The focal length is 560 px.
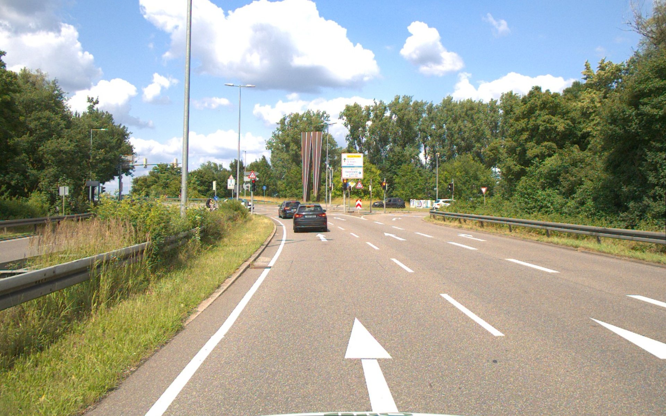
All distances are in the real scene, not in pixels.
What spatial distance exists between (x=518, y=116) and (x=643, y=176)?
2512 cm

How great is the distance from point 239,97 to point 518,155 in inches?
925

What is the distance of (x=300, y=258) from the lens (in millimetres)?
15531

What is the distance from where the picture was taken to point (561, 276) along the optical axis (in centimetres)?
1181

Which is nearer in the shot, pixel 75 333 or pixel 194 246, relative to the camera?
pixel 75 333

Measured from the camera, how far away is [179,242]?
12.3 m

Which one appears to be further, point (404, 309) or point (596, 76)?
point (596, 76)

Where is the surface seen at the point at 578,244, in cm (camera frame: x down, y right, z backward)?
(131, 826, -1924)

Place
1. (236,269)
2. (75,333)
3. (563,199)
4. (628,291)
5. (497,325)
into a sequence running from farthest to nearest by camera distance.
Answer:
(563,199)
(236,269)
(628,291)
(497,325)
(75,333)

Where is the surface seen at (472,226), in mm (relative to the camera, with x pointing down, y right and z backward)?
(1144, 7412, -30980)

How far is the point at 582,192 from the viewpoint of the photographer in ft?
86.8

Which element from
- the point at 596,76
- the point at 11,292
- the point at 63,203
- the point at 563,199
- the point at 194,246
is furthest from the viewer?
the point at 596,76

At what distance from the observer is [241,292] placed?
31.4ft

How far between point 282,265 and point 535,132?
136 ft

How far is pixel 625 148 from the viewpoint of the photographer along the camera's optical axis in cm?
2276

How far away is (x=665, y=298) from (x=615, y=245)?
29.6 feet

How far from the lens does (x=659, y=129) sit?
2064cm

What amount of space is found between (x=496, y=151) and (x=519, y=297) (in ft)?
131

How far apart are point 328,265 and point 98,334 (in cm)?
804

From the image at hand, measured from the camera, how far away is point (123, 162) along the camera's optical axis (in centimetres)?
6740

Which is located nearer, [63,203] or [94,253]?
[94,253]

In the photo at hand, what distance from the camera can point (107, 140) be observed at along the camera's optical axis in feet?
203

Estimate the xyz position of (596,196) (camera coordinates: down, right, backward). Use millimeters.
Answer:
(-333, 11561, -25117)
